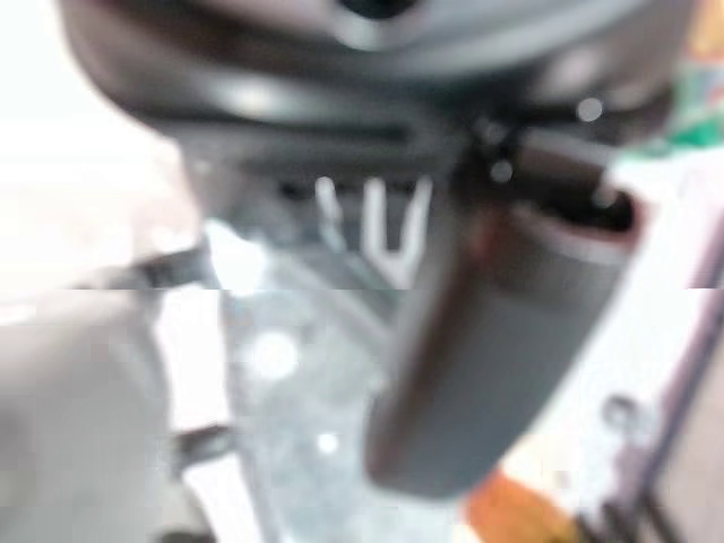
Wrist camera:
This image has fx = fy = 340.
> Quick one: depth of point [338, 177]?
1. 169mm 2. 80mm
2
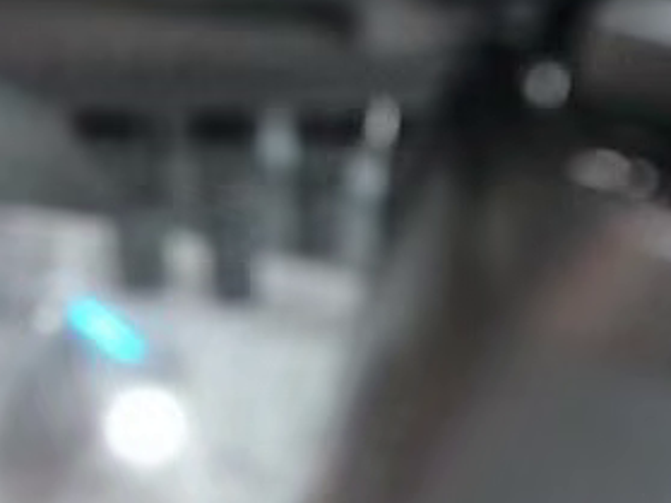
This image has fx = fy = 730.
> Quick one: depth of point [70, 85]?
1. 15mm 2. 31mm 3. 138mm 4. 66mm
4
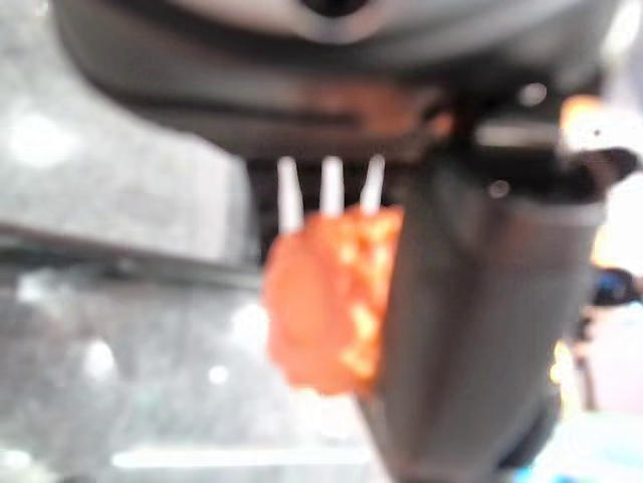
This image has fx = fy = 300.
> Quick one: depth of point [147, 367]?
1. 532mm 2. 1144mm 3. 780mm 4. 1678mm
1
